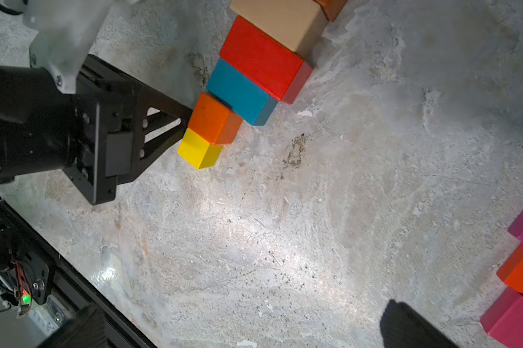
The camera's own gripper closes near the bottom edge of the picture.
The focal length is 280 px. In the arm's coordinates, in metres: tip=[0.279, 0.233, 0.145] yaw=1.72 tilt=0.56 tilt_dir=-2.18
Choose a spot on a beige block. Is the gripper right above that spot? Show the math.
Beige block: pixel (275, 6)
Spot straight below the gripper: (314, 234)
Offset right in the picture ≈ -0.024 m
Offset up in the picture ≈ 0.149 m
Picture right, in the arm's axes = (cos(yaw), sin(yaw)) = (cos(1.72), sin(1.72)) = (-0.149, 0.989)
Picture up, in the arm's axes = (-sin(yaw), cos(yaw)) = (-0.989, -0.149)
Move = offset right × picture right + offset up × picture up = -0.024 × (-0.149, 0.989) + 0.149 × (-0.989, -0.149) = (-0.144, -0.046) m
Target = tip + move = (0.279, 0.233) + (-0.144, -0.046) = (0.135, 0.187) m
Distance to move = √((-0.144)² + (-0.046)²) = 0.151 m
Lined up (within 0.02 m)? 0.151 ≥ 0.02, so no
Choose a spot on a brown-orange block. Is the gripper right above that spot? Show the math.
Brown-orange block: pixel (213, 122)
Spot straight below the gripper: (314, 234)
Offset right in the picture ≈ -0.074 m
Offset up in the picture ≈ 0.081 m
Picture right, in the arm's axes = (cos(yaw), sin(yaw)) = (cos(1.72), sin(1.72)) = (-0.149, 0.989)
Picture up, in the arm's axes = (-sin(yaw), cos(yaw)) = (-0.989, -0.149)
Move = offset right × picture right + offset up × picture up = -0.074 × (-0.149, 0.989) + 0.081 × (-0.989, -0.149) = (-0.069, -0.085) m
Target = tip + move = (0.279, 0.233) + (-0.069, -0.085) = (0.210, 0.148) m
Distance to move = √((-0.069)² + (-0.085)²) = 0.109 m
Lined up (within 0.02 m)? 0.109 ≥ 0.02, so no
